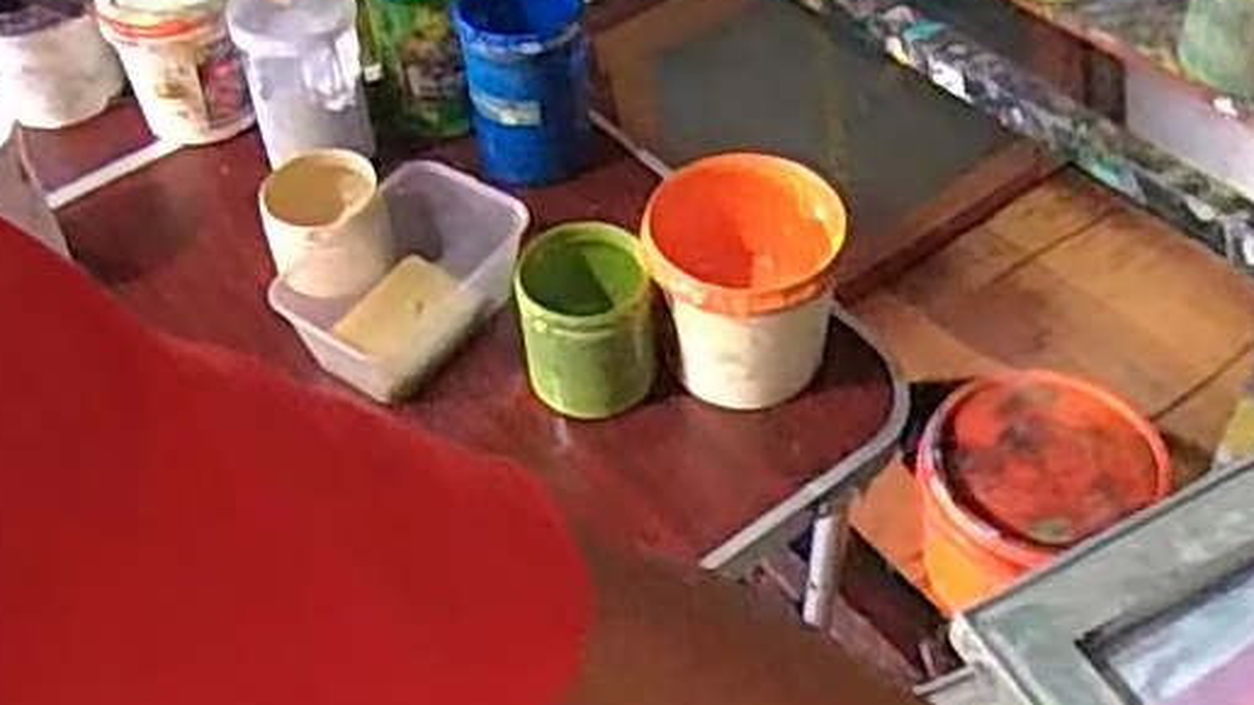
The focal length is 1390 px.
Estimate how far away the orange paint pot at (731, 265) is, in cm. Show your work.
Edges: (742, 151), (742, 410)
True span ≈ 17.3 cm
Span in the image = 410 − 151 = 259 px
Distance = focal length × true span / span in the image = 1390 × 17.3 / 259 = 92.8 cm
